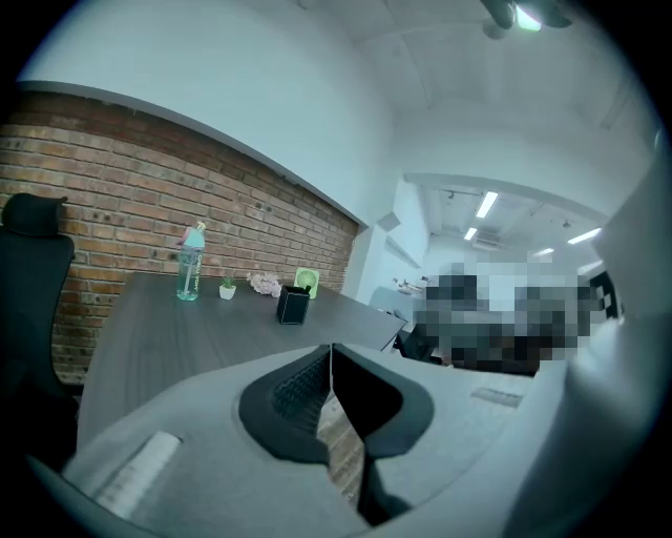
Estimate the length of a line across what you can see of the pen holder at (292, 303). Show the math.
Physical size ≈ 10.0 cm
Edge pixels: (279, 303), (307, 308)
Apparent size = √((307 − 279)² + (308 − 303)²) = 28 px
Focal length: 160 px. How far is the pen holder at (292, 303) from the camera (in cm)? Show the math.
Distance from the camera = focal length × physical size / apparent size = 160 × 10.0 / 28 = 57.1 cm
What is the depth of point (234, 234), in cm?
78.1
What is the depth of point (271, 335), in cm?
44.0
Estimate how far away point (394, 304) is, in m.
2.117
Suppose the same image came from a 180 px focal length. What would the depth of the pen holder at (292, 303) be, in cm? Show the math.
Distance from the camera = focal length × physical size / apparent size = 180 × 10.0 / 28 = 64.3 cm
